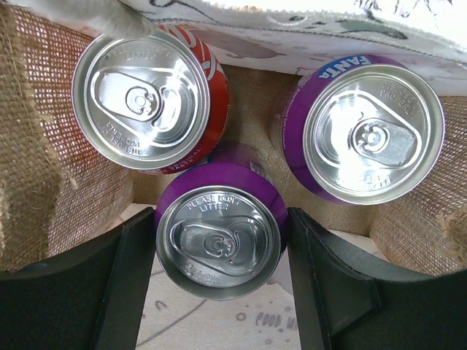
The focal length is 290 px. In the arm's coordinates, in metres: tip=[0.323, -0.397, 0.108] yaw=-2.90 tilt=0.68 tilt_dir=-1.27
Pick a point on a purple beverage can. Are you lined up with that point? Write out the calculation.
Purple beverage can: at (221, 213)
Going straight down, the gripper lands at: (222, 214)
Offset right in the image ~ 0.003 m
Offset up in the image ~ 0.011 m
Image right, in the arm's axes = (cos(yaw), sin(yaw)) = (cos(-2.90), sin(-2.90)) = (-0.971, -0.239)
Image up, in the arm's axes = (-sin(yaw), cos(yaw)) = (0.239, -0.971)
Move = offset right * image right + offset up * image up = 0.003 * (-0.971, -0.239) + 0.011 * (0.239, -0.971) = (0.000, -0.011) m
Goal = tip + move = (0.323, -0.397) + (0.000, -0.011) = (0.323, -0.408) m
Length of the move = sqrt(0.000**2 + (-0.011)**2) = 0.011 m
Lined up (within 0.02 m)? 0.011 < 0.02, so yes
